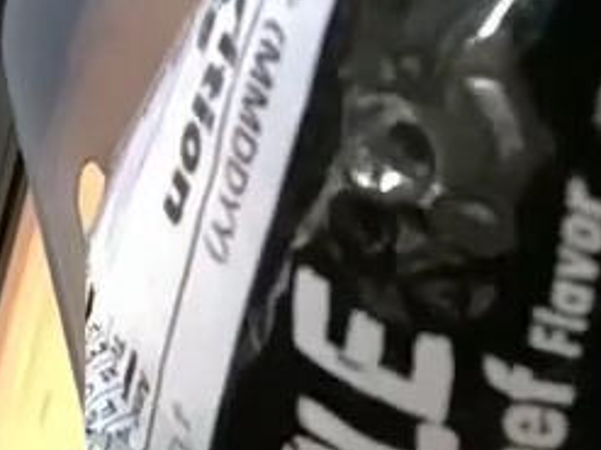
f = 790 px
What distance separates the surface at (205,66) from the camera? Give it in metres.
0.066 m

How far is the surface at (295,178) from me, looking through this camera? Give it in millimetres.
61 mm

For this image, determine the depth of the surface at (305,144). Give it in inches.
2.4 in

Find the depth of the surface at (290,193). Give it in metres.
0.061 m

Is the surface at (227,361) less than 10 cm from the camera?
yes

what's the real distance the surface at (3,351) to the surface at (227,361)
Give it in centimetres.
17.8 cm

